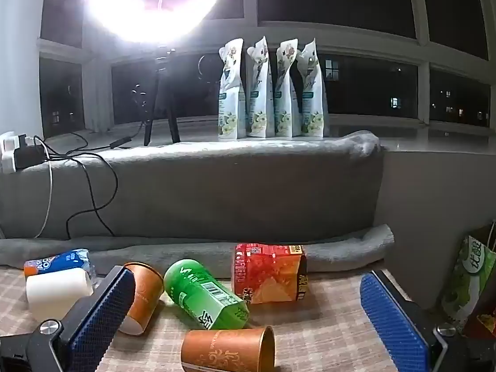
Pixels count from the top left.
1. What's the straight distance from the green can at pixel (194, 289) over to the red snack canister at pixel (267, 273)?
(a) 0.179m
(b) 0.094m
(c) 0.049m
b
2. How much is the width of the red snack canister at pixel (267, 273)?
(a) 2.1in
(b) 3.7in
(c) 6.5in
b
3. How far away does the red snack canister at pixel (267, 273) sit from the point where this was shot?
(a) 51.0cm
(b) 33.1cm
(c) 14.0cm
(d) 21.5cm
b
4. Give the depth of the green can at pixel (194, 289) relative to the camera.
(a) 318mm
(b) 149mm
a
